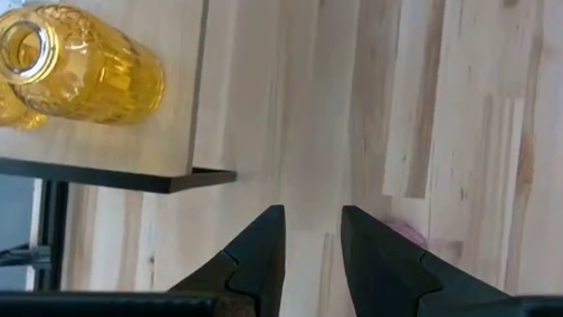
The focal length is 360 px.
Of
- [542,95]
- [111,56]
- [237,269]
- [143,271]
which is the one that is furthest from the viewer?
[143,271]

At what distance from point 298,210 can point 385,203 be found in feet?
0.31

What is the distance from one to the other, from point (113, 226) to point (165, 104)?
0.23 meters

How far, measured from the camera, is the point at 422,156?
379 millimetres

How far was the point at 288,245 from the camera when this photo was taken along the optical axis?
398 millimetres

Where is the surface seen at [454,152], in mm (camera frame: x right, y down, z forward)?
(180, -6, 375)

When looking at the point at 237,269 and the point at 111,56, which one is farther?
the point at 111,56

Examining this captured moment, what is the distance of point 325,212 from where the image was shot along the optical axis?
393 millimetres

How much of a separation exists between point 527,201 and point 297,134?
24.7 centimetres

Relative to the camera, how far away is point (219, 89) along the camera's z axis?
1.337 ft

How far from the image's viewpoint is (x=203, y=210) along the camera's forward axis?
41.0 centimetres

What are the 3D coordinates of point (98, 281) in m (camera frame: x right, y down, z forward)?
(-0.216, 0.146, 0.427)

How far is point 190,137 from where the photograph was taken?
0.26 meters

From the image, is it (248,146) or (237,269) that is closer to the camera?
(237,269)

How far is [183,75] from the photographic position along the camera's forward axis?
26.0 centimetres

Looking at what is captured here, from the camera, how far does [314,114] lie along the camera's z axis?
1.292 feet

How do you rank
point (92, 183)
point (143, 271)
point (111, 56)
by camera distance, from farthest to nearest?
point (143, 271) > point (92, 183) > point (111, 56)

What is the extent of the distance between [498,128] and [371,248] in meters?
0.36

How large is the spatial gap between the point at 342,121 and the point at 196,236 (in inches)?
8.21

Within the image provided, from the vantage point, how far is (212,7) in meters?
0.41

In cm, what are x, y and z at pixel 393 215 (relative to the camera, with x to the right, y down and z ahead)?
(11.9, 6.1, 38.3)

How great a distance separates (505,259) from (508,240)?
0.02 m

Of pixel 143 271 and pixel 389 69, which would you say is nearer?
pixel 389 69
